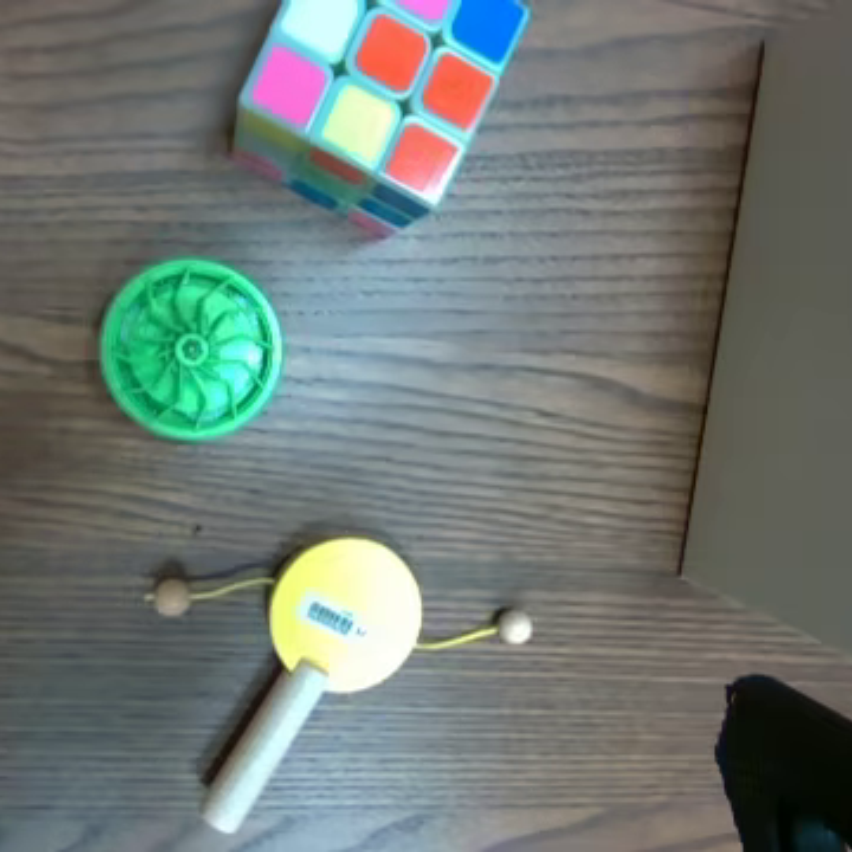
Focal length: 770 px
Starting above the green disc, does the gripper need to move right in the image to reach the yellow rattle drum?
Yes.
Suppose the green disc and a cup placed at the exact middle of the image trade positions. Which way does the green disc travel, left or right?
Right.
